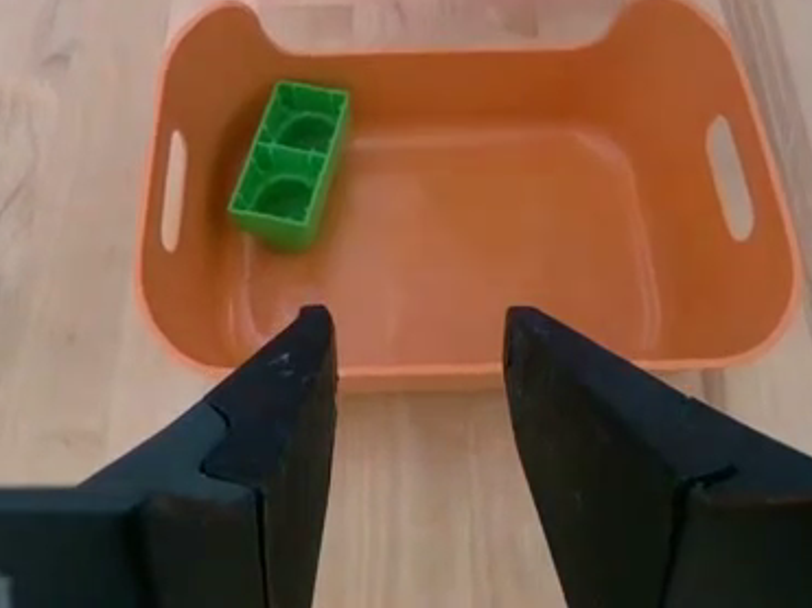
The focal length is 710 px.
Question: What's the end-to-end length of the green block?
Answer: 6.7 cm

Question: In three-dimensional space, how far apart are the orange tray near (456,200) and the green block near (292,165)?
Answer: 7.6 cm

Question: Estimate the green block's real width, not how big it looks in the image.
Answer: 3.5 cm

Question: Tell me the distance from the viewpoint to the orange tray.
Answer: 30.9 cm

